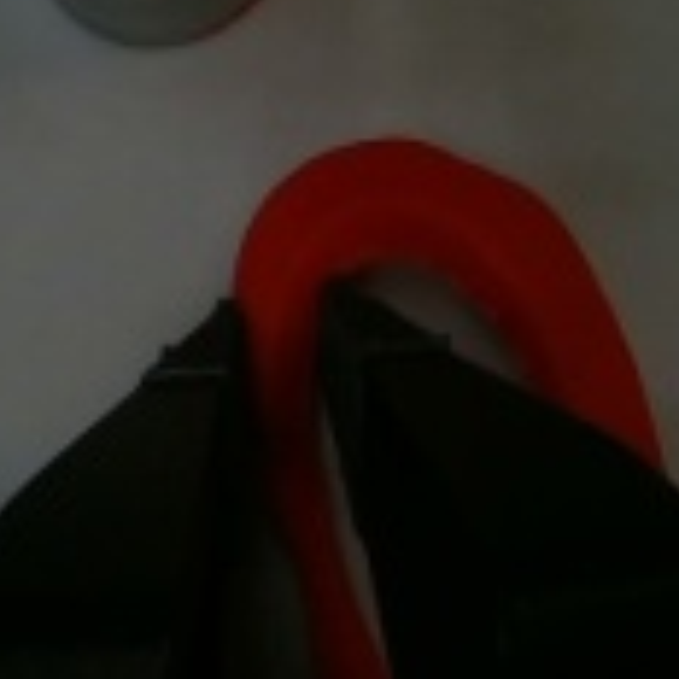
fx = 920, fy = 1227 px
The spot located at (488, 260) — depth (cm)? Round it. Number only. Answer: 14
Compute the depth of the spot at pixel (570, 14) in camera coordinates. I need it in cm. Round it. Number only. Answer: 17
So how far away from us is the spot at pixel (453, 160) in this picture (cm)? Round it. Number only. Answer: 15
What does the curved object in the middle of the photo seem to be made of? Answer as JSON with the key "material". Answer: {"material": "plastic"}
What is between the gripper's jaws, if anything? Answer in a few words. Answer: part of a curved red object
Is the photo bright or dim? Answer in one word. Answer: Dim
